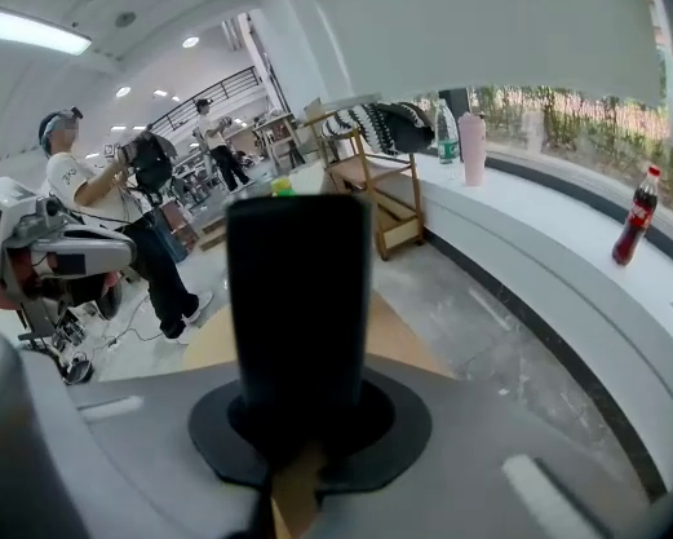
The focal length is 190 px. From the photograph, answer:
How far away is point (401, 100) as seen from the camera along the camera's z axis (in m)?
0.881

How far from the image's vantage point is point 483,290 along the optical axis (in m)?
0.768

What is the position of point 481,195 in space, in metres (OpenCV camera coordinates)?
(0.529, -0.256, 0.600)

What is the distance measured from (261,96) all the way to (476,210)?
7.706 metres

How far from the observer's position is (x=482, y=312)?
71.1 cm

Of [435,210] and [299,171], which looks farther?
[299,171]

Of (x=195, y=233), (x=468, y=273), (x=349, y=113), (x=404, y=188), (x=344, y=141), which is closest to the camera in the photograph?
(x=349, y=113)

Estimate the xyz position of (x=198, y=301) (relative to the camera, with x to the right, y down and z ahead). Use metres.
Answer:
(-1.063, 0.267, 1.307)

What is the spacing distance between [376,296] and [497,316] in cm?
66.5

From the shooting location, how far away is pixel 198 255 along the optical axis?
7.143ft

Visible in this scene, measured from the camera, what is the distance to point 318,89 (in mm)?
1342

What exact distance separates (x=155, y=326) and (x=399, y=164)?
228.8 centimetres

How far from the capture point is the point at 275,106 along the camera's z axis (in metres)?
4.916

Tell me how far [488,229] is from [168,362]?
76.30 inches

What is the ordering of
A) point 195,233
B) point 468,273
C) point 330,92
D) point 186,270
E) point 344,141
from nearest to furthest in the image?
point 468,273
point 330,92
point 344,141
point 186,270
point 195,233

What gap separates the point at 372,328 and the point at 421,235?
908mm

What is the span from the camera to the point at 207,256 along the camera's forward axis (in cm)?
204.1

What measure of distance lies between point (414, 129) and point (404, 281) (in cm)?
68.1

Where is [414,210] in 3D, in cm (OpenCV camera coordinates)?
(44.0, -32.9, 104.2)

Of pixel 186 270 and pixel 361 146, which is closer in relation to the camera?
pixel 361 146

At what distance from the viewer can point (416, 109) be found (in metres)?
0.614

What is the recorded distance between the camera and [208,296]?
4.538 ft

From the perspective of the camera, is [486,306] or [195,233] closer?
[486,306]
